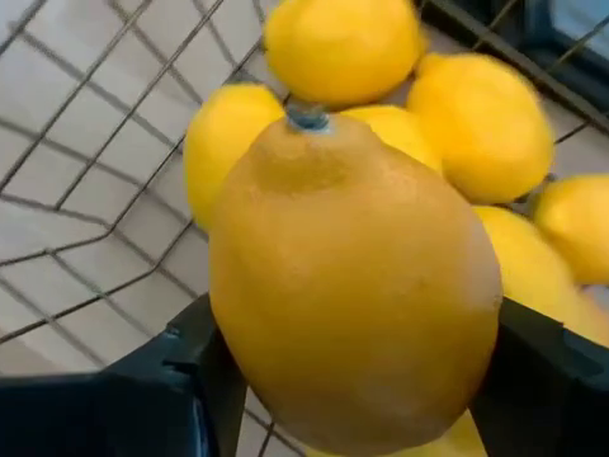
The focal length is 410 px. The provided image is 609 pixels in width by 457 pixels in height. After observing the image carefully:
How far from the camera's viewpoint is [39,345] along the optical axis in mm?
201

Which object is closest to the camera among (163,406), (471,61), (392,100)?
(163,406)

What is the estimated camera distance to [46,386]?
1.42 inches

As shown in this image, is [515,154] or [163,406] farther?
[515,154]

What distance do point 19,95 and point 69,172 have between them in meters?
0.05

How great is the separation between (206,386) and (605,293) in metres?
0.21

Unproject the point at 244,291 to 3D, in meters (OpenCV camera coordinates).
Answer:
(-0.010, 0.011, 0.071)

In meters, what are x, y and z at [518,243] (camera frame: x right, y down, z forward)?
(0.073, 0.005, 0.139)

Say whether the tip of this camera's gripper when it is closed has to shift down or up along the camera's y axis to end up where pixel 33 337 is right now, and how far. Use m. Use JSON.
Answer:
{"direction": "down", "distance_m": 0.034}

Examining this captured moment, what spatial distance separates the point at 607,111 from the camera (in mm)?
189

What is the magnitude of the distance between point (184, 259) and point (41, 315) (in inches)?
2.99

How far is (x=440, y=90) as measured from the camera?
159 mm

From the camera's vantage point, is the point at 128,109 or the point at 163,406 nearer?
the point at 163,406

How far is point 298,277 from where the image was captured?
0.217ft

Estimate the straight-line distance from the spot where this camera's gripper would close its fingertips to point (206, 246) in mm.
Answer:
110

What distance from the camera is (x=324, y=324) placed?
0.07 m

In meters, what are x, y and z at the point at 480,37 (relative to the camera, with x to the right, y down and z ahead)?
(0.081, -0.088, 0.187)

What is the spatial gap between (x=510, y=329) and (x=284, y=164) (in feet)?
0.16

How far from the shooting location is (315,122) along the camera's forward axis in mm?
72

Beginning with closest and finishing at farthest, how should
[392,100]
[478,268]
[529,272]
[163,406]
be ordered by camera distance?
[163,406]
[478,268]
[529,272]
[392,100]

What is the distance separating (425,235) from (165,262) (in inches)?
6.28

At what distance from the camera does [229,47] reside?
0.684ft

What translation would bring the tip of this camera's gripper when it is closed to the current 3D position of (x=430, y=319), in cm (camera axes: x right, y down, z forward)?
(0.9, -0.3, -4.1)

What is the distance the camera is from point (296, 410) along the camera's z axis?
0.243ft

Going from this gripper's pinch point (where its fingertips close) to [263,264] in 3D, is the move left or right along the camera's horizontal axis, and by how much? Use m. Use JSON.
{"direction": "left", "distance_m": 0.019}

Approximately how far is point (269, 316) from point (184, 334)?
1.7 centimetres

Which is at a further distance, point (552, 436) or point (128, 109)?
point (128, 109)
